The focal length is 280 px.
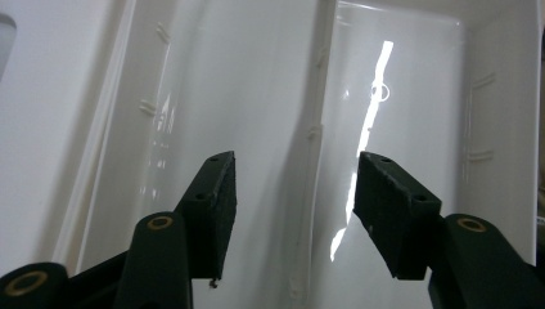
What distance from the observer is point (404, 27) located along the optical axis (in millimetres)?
150

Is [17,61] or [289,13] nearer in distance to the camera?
[17,61]

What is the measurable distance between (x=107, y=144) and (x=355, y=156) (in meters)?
0.115

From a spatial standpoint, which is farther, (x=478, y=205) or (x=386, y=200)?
(x=478, y=205)

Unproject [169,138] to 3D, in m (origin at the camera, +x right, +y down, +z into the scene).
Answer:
(-0.051, -0.008, 0.139)

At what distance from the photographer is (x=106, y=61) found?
0.120 metres

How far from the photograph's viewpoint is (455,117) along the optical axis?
147 mm

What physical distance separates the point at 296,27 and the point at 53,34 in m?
0.111

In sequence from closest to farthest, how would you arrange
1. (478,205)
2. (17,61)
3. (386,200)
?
(386,200) < (17,61) < (478,205)

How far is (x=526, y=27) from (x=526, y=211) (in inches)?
3.14

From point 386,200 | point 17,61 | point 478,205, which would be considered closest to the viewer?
point 386,200

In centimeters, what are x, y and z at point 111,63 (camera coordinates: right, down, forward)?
(-7.0, -4.0, 12.1)

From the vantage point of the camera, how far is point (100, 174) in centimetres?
11.4

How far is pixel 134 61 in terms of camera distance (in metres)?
0.126

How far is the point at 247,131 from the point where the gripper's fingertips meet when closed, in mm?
41

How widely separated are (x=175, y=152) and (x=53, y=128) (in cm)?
5.0

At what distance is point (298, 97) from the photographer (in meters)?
0.144

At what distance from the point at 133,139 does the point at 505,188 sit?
0.558ft

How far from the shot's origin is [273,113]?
0.142 metres

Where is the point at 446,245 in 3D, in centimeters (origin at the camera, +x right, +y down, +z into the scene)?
(3.9, 2.0, 6.2)

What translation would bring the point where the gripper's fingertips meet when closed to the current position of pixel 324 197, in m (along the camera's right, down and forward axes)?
(0.016, 0.015, 0.027)

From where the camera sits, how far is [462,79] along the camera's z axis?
14.8cm

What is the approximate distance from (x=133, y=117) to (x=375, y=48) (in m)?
0.128

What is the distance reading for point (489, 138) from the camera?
0.436ft

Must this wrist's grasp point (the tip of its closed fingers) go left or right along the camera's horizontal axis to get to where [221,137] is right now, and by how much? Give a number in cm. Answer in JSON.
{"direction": "left", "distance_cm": 3.6}

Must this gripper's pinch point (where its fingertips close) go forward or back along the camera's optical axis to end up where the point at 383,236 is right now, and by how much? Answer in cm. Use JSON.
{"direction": "back", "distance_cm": 3.2}

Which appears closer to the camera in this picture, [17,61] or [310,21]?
[17,61]
